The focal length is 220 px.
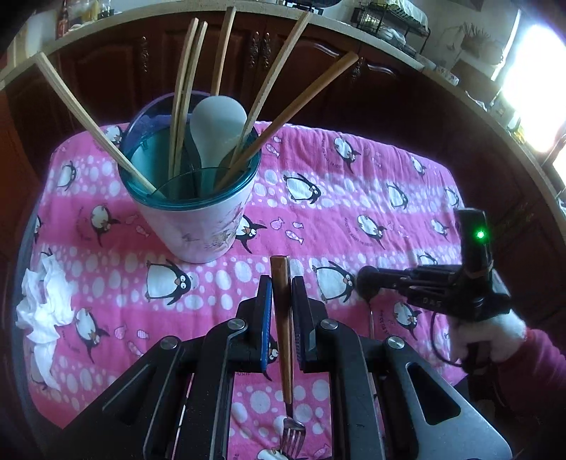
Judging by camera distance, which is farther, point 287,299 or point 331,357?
point 287,299

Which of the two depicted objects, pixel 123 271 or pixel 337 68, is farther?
pixel 123 271

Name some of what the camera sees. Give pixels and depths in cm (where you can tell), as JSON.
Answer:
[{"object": "pale spatula", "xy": [218, 127], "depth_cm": 17.7}, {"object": "fork", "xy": [285, 340]}, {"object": "white flowered utensil holder", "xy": [198, 223], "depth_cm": 15.2}, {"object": "pink penguin cloth", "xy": [354, 184], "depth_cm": 34.9}]

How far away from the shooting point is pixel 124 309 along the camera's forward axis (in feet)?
0.571

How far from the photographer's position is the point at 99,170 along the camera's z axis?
0.229 metres

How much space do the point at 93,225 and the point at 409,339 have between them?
43.4cm

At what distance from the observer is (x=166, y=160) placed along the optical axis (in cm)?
18.5

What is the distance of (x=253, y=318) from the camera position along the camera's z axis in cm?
8.5

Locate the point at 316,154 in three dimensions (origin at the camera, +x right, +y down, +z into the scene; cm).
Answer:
(5.8, -12.3, 32.8)

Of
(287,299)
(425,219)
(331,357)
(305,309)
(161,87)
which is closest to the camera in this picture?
(331,357)

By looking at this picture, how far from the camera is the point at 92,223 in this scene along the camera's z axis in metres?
0.206

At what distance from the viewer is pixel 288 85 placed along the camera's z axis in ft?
2.442

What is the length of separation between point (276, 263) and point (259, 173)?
0.226m

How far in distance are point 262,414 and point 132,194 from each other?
0.716ft

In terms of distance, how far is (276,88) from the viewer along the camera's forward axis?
746 mm

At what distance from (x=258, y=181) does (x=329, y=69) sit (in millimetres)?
202

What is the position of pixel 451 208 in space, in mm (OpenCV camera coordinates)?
(388, -53, 380)

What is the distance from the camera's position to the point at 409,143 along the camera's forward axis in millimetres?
918
